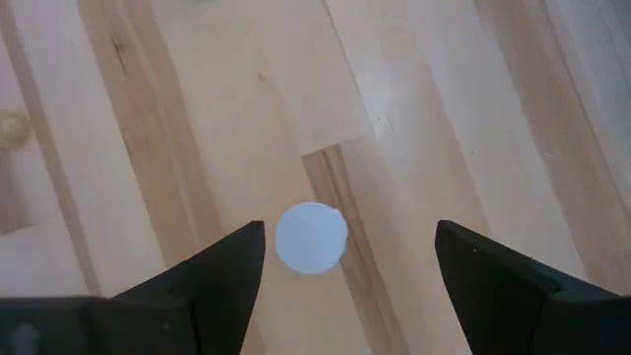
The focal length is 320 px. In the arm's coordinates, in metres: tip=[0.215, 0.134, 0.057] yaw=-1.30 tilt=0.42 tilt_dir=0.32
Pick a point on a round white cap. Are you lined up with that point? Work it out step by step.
Round white cap: pixel (311, 237)
Going straight down, the gripper lands at: (349, 230)
Error right in the image ≈ -0.014 m
Error up in the image ≈ -0.002 m
Image right, in the arm's axes = (cos(yaw), sin(yaw)) = (cos(-1.30), sin(-1.30)) = (0.267, -0.964)
Image up, in the arm's axes = (-sin(yaw), cos(yaw)) = (0.964, 0.267)
Move = error right * image right + error up * image up = -0.014 * (0.267, -0.964) + (-0.002) * (0.964, 0.267) = (-0.006, 0.013) m
Goal = tip + move = (0.215, 0.134) + (-0.006, 0.013) = (0.209, 0.147) m
Length of the move = sqrt((-0.006)^2 + 0.013^2) = 0.014 m
Lined up (within 0.02 m)? 0.014 < 0.02, so yes
